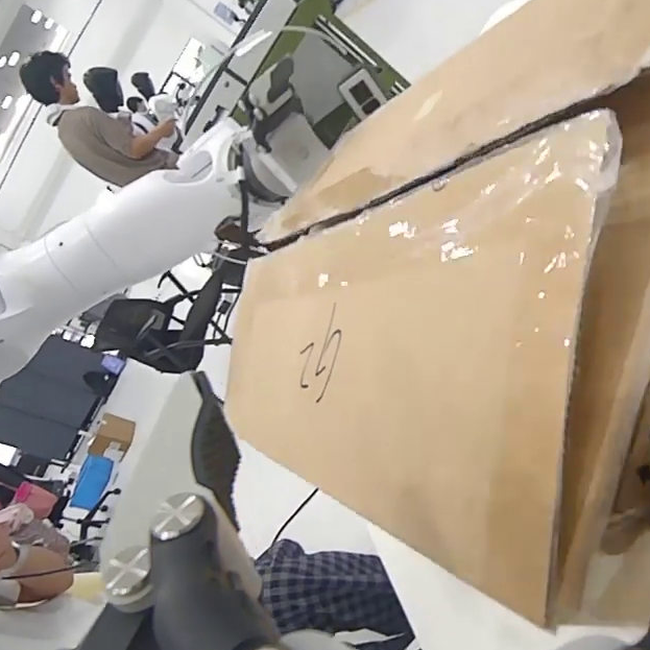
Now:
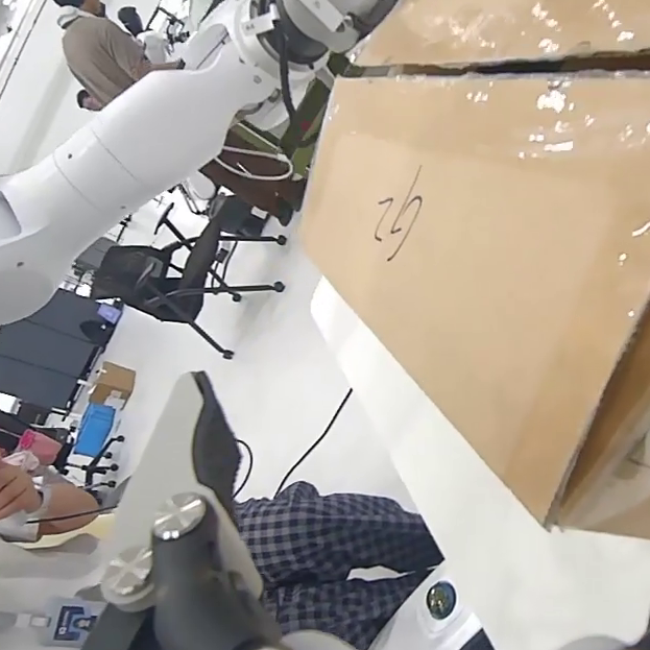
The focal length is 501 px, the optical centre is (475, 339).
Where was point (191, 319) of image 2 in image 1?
[190, 370]
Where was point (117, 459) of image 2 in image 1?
[112, 513]
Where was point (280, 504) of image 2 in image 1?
[263, 564]
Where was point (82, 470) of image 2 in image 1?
[77, 523]
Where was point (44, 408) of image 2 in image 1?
[43, 459]
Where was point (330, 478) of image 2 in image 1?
[322, 533]
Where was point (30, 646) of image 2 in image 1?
out of view
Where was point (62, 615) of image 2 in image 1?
out of view
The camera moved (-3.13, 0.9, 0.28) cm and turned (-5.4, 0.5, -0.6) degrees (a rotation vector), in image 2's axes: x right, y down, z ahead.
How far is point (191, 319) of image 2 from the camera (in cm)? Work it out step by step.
Match in image 1: (190, 370)
Lens distortion: small
Corrected for the turn = (190, 370) rotated by (5.4, -0.5, 0.6) degrees = (184, 320)
Disparity in x = 184 - 191 = -7 px, too small to triangulate
Depth by eye ~ 248.8 cm
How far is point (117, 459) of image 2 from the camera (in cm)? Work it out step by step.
Match in image 1: (112, 513)
Lens distortion: too large to triangulate
Depth by eye ~ 342.8 cm
